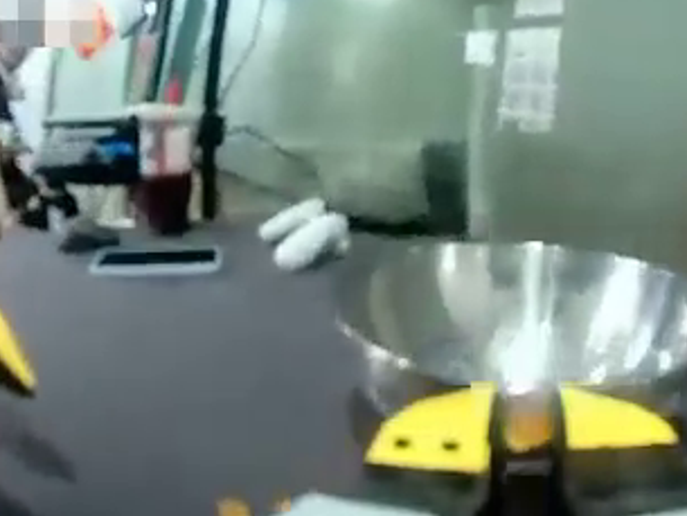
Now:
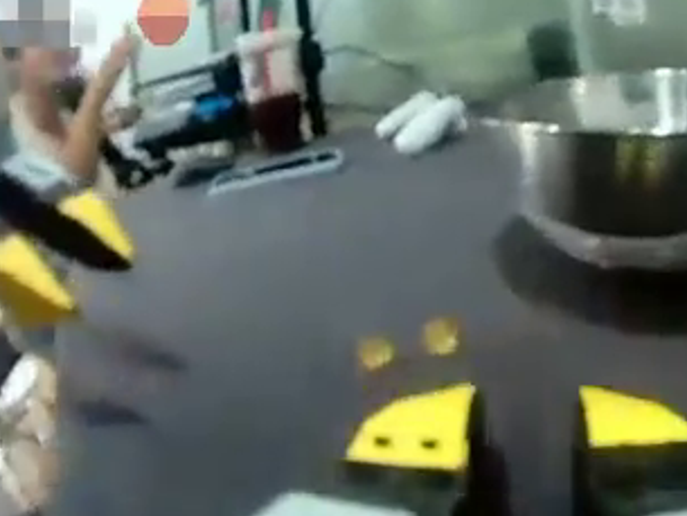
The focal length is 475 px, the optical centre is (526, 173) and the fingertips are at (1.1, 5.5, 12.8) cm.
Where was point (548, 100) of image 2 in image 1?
[416, 270]
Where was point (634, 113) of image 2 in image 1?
[496, 303]
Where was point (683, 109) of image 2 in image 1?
[548, 302]
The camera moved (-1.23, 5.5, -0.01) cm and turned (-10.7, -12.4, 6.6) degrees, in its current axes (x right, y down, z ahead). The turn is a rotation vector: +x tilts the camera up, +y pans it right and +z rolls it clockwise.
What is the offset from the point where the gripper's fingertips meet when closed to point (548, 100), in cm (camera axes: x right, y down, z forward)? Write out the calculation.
Match in image 1: (416, 270)
Lens distortion: small
Corrected for the turn = (416, 270) rotated by (10.7, 12.4, -6.6) degrees = (528, 184)
Shift in y = 184 - 100 = 84 px
Pixels from centre = 184 - 173 = 11 px
Depth = (focal length × move down - pixels from centre × move ahead) / shift = (475 × 5.5 - 11 × (-0.01)) / 84 = (2612.5 - (-0.11)) / 84 = 2612.61 / 84 = 31.1 cm
Right of the camera = (x - centre x) × depth / focal length = (548 - 526) × 31.1 / 475 = 1.4 cm
Down from the camera = (y - centre y) × depth / focal length = (100 - 173) × 31.1 / 475 = -4.8 cm
Offset = (right, down, depth) - fingertips = (1.4, -4.8, 31.1) - (1.1, 5.5, 12.8) = (0.3, -10.3, 18.3) cm
Between the fingers? no
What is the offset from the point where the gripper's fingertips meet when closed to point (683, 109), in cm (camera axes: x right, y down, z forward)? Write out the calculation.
Match in image 1: (548, 302)
Lens distortion: too large to triangulate
Estimated depth ≈ 31.0 cm
Right of the camera ≈ 10.7 cm
Down from the camera ≈ -4.4 cm
Offset = (right, down, depth) - fingertips = (10.7, -4.4, 31.0) - (1.1, 5.5, 12.8) = (9.6, -9.9, 18.2) cm
Between the fingers? no
